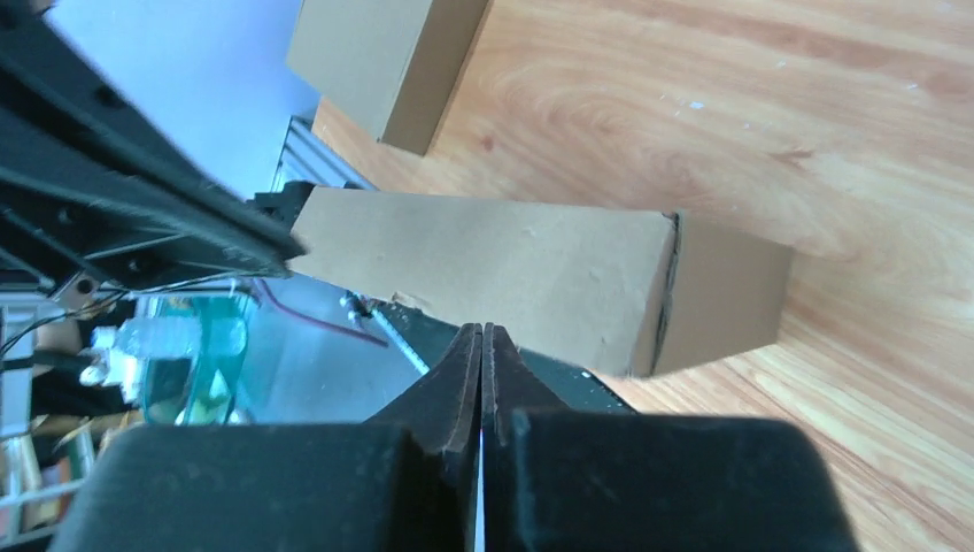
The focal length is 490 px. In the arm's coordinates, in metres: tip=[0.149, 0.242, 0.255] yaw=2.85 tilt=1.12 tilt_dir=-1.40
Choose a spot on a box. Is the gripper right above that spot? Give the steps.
Box: pixel (631, 292)
Going straight down, the gripper lands at: (560, 325)
Error right in the image ~ 0.028 m
Error up in the image ~ 0.012 m
Image right, in the arm's axes = (cos(yaw), sin(yaw)) = (cos(2.85), sin(2.85)) = (-0.958, 0.287)
Image up, in the arm's axes = (-sin(yaw), cos(yaw)) = (-0.287, -0.958)
Move = error right * image right + error up * image up = 0.028 * (-0.958, 0.287) + 0.012 * (-0.287, -0.958) = (-0.030, -0.003) m
New position = tip + move = (0.149, 0.242) + (-0.030, -0.003) = (0.119, 0.239) m
Length of the move = sqrt((-0.030)**2 + (-0.003)**2) = 0.030 m
Lined up (within 0.02 m)? 0.030 >= 0.02, so no
